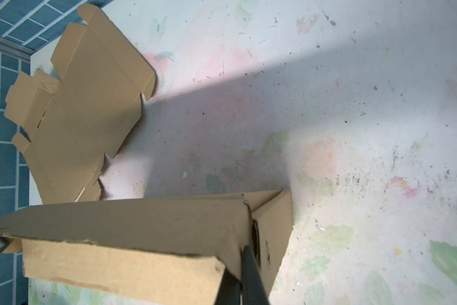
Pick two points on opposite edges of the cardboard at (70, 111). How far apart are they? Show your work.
Actual size ≈ 46.2 cm
Edges: (35, 181), (114, 25)
Size in pixels = √((114 − 35)² + (181 − 25)²) = 175 px
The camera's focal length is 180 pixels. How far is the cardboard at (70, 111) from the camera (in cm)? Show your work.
Depth = focal length × actual size ÷ size in pixels = 180 × 46.2 ÷ 175 = 47.5 cm
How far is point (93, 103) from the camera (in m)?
0.43
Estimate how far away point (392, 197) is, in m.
0.21
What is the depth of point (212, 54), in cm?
31.5
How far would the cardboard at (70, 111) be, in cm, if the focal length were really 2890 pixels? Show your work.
Depth = focal length × actual size ÷ size in pixels = 2890 × 46.2 ÷ 175 = 763.0 cm
